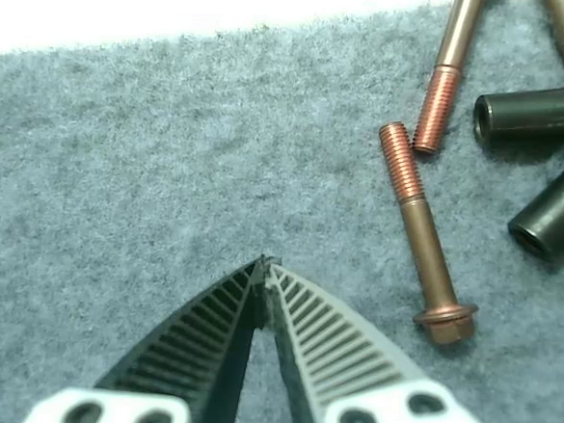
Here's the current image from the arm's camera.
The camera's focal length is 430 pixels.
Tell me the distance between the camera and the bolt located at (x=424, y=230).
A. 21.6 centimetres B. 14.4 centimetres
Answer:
B
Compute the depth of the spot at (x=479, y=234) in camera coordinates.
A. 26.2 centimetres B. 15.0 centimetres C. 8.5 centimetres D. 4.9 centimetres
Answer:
B
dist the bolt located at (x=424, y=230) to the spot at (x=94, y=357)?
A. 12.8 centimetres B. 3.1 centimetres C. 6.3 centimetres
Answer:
A
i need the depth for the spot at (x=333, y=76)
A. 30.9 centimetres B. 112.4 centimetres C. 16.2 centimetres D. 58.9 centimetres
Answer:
C
